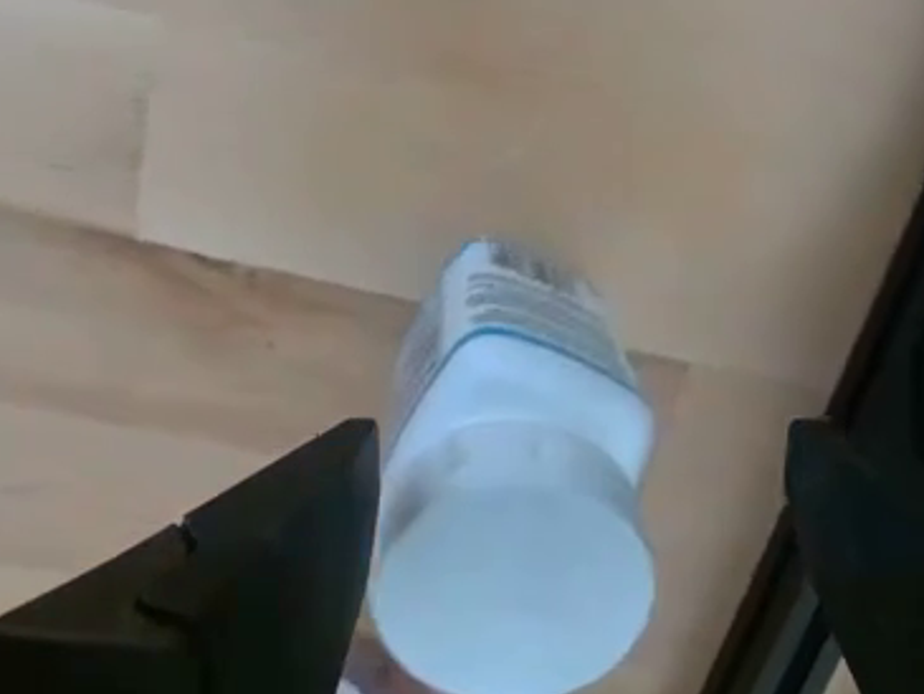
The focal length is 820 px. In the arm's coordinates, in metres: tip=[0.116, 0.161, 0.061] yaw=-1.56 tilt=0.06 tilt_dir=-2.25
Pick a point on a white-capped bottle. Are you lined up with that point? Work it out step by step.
White-capped bottle: at (512, 591)
Going straight down, the gripper lands at: (580, 398)
Gap right in the picture ≈ -0.011 m
Gap up in the picture ≈ -0.021 m
Picture right, in the arm's axes = (cos(yaw), sin(yaw)) = (cos(-1.56), sin(-1.56)) = (0.011, -1.000)
Picture up, in the arm's axes = (-sin(yaw), cos(yaw)) = (1.000, 0.011)
Move = gap right * picture right + gap up * picture up = -0.011 * (0.011, -1.000) + (-0.021) * (1.000, 0.011) = (-0.021, 0.011) m
New position = tip + move = (0.116, 0.161) + (-0.021, 0.011) = (0.095, 0.172) m
Length of the move = sqrt((-0.021)^2 + 0.011^2) = 0.024 m
Lined up (within 0.02 m)? 0.024 >= 0.02, so no
